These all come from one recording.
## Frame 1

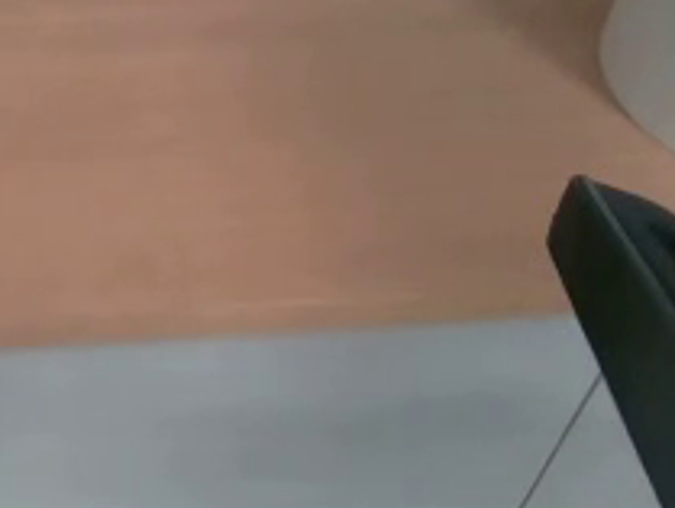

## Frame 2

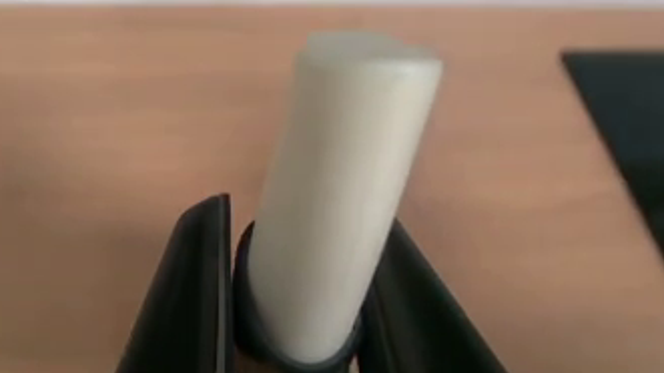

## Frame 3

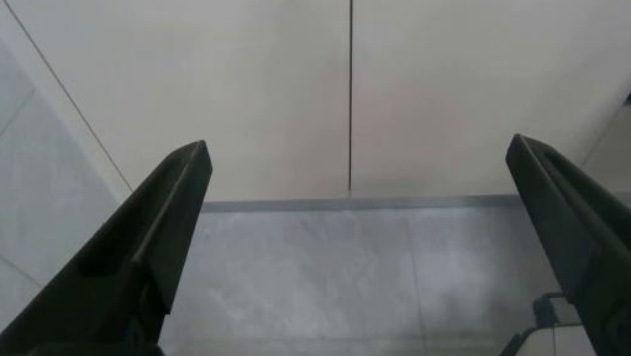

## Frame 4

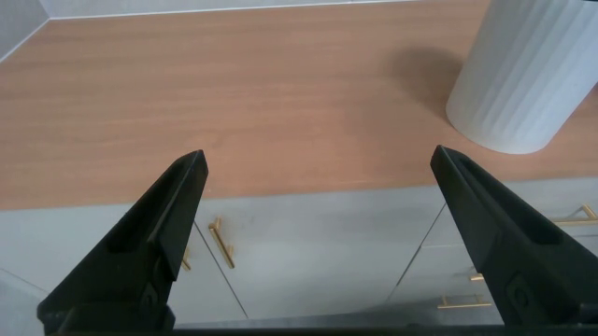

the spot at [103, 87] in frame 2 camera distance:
483 mm.
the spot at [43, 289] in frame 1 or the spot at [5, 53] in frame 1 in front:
The spot at [43, 289] in frame 1.
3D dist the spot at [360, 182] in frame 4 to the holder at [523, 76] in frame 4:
236 mm.
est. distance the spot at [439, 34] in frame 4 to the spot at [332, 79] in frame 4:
342 mm.
